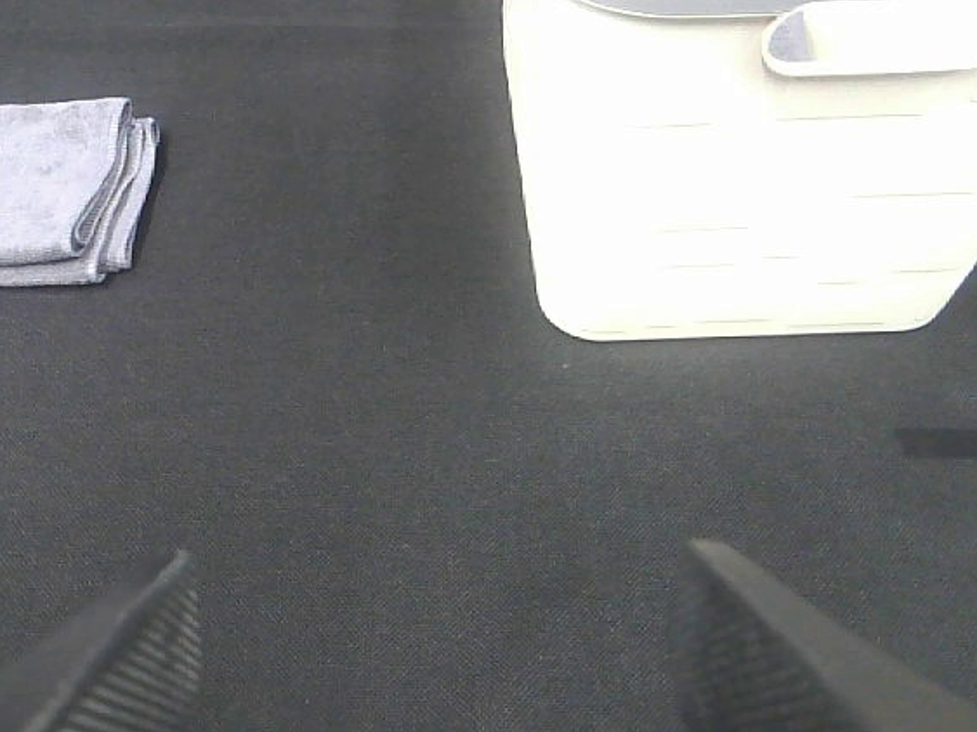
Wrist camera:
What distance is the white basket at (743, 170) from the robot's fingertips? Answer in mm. It's 307 millimeters.
